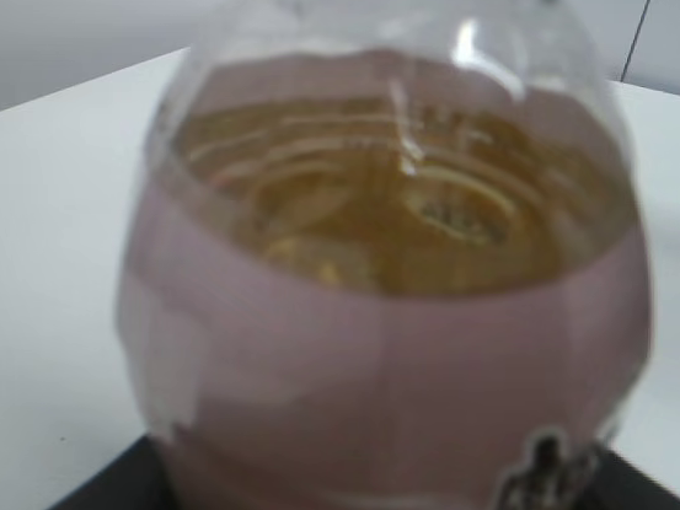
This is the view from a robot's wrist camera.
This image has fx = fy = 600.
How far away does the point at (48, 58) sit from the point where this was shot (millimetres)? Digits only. 528
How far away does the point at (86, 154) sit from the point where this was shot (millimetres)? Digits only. 361
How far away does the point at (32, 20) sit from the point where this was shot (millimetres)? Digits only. 507
